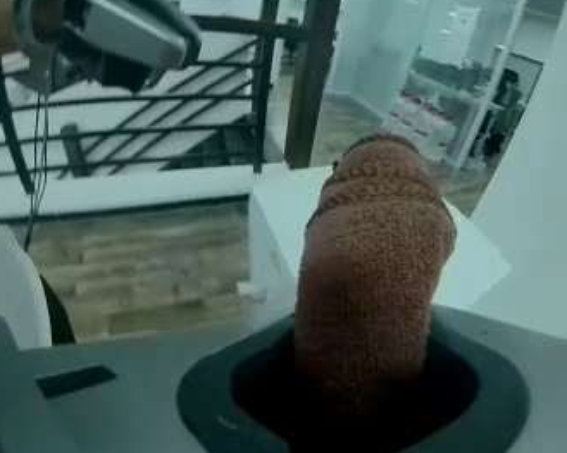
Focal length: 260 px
In this image, the depth of the point at (x=407, y=117) is roughly 8 ft.
When the point at (x=462, y=85) and the point at (x=402, y=131) are compared by camera distance, the farther is the point at (x=402, y=131).
In the real scene, the point at (x=528, y=18) and the point at (x=402, y=131) are separated by 14 ft, point to point.
